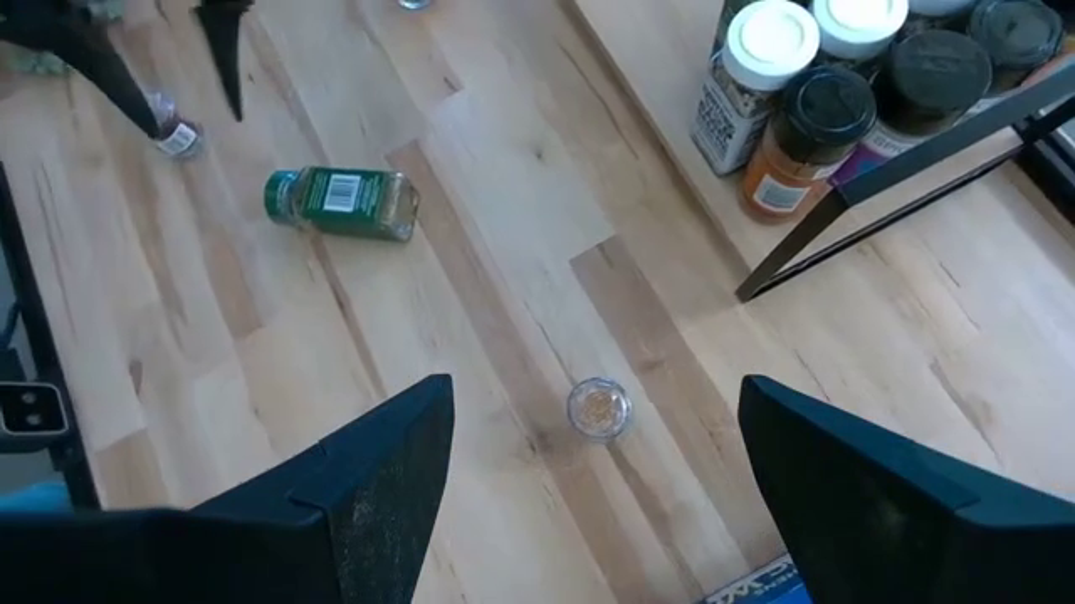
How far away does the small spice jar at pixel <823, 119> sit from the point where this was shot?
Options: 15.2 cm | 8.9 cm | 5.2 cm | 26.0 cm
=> 26.0 cm
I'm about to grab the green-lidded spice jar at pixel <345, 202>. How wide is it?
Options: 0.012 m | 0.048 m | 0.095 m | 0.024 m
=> 0.048 m
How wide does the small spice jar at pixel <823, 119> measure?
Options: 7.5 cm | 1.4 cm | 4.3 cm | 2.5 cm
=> 4.3 cm
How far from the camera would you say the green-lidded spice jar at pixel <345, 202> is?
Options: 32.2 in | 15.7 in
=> 15.7 in
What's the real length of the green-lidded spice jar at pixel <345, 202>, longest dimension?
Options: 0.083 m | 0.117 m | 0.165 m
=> 0.117 m
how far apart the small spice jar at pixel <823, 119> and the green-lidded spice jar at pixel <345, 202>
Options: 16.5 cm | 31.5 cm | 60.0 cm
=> 31.5 cm
